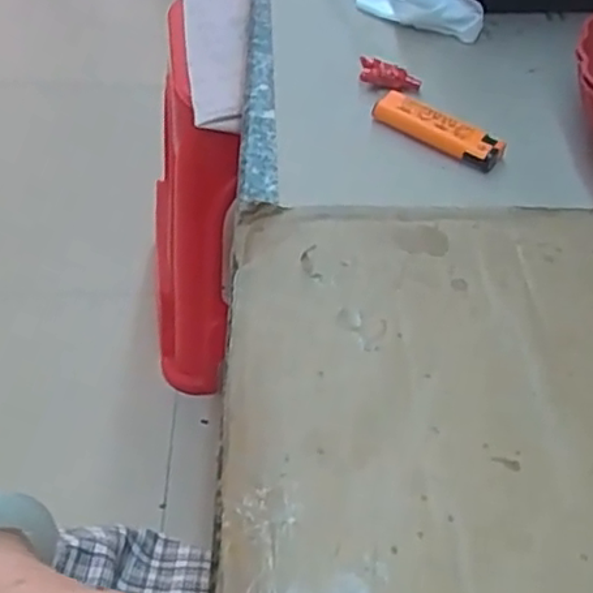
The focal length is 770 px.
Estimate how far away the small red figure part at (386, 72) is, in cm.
49.0
